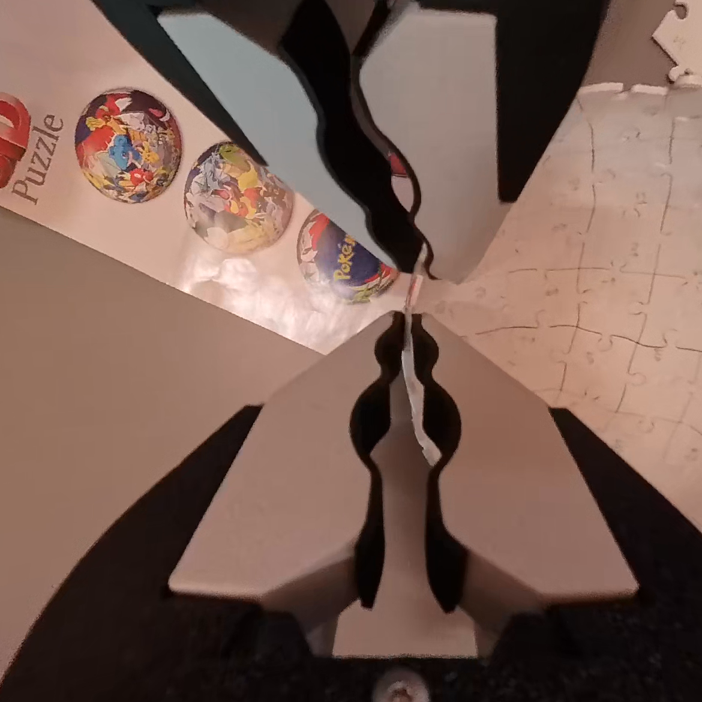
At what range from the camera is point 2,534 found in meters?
0.247

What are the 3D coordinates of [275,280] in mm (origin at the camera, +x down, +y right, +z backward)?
(-30, -30, -216)

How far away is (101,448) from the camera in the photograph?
0.773ft

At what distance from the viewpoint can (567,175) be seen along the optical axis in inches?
6.11

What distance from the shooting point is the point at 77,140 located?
220mm

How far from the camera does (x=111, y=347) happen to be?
229 millimetres

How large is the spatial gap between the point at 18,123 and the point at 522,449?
24.3 centimetres

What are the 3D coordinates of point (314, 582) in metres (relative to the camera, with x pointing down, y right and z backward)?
(0.032, -0.004, -0.066)

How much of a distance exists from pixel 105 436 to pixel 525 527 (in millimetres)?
215

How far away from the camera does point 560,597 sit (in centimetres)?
6.0

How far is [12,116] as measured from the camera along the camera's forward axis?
22.2 centimetres

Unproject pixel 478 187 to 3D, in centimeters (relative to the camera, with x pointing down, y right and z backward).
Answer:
(-3.4, 2.7, -9.9)

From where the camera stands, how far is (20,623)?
252 mm

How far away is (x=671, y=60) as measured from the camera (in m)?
0.183
